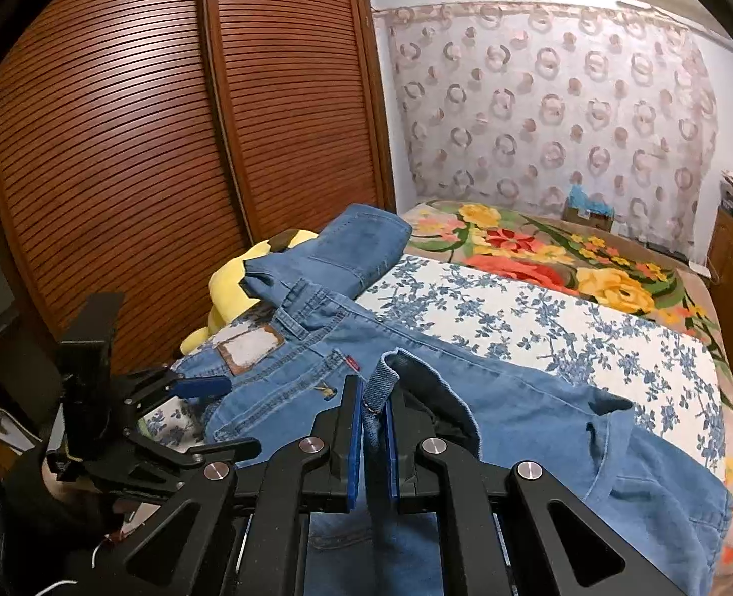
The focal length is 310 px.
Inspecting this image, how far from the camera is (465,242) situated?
1054 millimetres

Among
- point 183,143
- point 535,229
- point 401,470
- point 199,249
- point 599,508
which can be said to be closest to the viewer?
point 401,470

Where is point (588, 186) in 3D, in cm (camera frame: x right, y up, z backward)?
(134.8, 69.3, -147.4)

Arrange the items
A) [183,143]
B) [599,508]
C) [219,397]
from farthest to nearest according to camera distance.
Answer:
[183,143] > [219,397] > [599,508]

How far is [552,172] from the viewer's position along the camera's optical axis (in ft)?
5.213

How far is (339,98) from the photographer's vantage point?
1058 millimetres

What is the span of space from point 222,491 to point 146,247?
2.867 ft

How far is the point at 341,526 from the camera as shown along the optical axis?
157mm

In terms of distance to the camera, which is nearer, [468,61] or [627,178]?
[627,178]

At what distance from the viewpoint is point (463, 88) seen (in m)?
1.631

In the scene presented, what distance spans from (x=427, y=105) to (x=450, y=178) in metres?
0.555

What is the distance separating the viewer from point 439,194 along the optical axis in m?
2.172

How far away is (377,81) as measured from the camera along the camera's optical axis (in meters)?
1.175

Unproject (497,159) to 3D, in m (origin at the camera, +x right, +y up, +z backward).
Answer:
(0.843, 0.906, -1.775)

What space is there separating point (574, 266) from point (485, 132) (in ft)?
4.242

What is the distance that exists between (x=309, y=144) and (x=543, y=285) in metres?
0.904

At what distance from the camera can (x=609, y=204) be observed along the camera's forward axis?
56.17 inches

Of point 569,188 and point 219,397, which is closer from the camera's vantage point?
point 219,397

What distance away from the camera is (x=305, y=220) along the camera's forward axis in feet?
3.660

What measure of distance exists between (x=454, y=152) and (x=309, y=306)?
1.999 m

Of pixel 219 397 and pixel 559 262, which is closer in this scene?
pixel 219 397

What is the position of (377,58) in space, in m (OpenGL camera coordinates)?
(0.043, 1.122, -1.150)

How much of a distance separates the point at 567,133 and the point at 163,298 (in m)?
2.133
